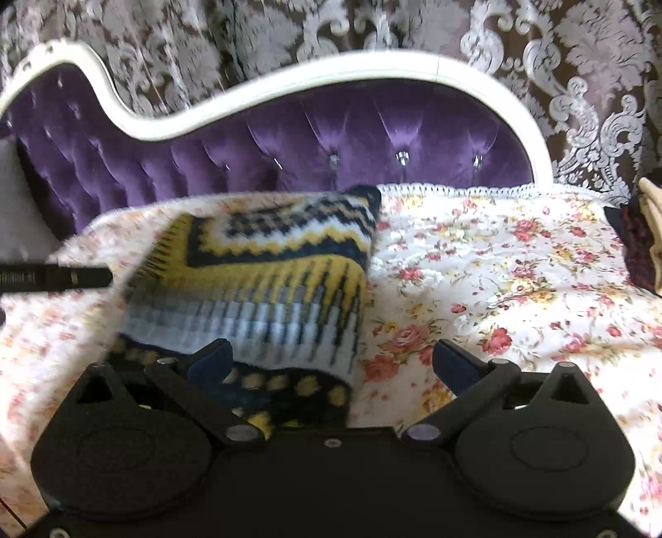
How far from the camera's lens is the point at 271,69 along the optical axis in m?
0.389

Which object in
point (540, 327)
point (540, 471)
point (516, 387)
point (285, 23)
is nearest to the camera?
point (540, 471)

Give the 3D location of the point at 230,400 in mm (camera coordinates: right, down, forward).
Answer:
(-56, 70, 151)

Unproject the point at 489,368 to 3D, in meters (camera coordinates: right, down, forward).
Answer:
(0.050, 0.031, 0.087)

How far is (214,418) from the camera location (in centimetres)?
6.1

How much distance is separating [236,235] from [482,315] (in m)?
0.212

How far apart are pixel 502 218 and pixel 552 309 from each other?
157 mm

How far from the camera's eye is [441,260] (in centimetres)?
26.9

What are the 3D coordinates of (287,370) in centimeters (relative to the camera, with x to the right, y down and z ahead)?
(-2.5, 5.3, 16.0)

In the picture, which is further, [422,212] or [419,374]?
[422,212]

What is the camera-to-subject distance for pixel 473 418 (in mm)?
61

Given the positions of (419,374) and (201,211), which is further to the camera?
(201,211)

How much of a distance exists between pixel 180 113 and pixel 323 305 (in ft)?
1.619

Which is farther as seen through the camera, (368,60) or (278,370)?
(368,60)

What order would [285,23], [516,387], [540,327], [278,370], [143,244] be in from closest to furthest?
[516,387], [278,370], [540,327], [285,23], [143,244]

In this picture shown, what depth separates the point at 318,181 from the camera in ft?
1.349

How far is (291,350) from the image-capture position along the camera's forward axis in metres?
0.169

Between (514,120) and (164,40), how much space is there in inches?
24.49

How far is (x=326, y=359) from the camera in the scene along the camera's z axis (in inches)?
6.44

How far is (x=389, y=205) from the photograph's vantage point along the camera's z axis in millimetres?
359

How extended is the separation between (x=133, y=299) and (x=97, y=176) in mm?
523

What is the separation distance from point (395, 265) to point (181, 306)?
7.18 inches

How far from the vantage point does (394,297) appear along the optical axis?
0.783 ft
